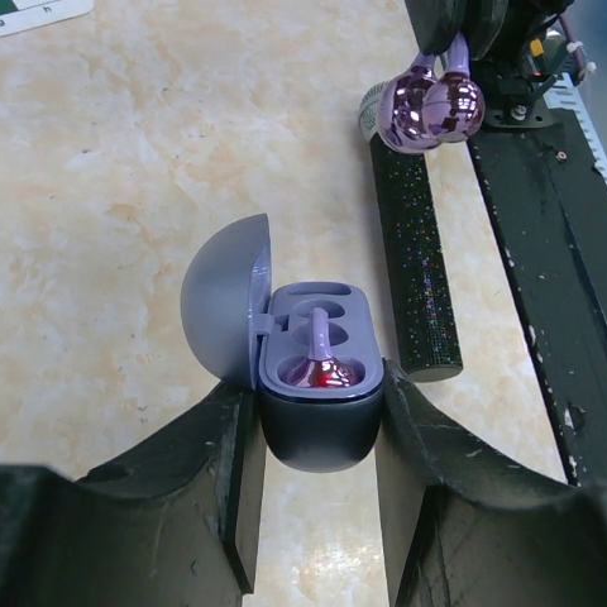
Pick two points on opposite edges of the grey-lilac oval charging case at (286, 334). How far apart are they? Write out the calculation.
Real size ≈ 6.0 cm
Opposite edges: (210, 239), (373, 441)
Size in the image = √((373 - 210)² + (441 - 239)²) = 260 px
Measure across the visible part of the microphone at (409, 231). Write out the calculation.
Real size ≈ 3.7 cm
Opposite edges: (383, 236), (437, 227)
Size in the image = √((437 - 383)² + (236 - 227)²) = 55 px
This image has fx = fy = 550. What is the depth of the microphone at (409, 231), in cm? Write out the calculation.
Distance from the camera = focal length · real size / size in the image = 550 · 3.7 / 55 = 37.0 cm
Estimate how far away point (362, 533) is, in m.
0.317
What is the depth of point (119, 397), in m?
0.322
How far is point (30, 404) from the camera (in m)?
0.310
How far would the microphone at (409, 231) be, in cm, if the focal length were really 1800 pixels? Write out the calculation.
Distance from the camera = focal length · real size / size in the image = 1800 · 3.7 / 55 = 121.1 cm
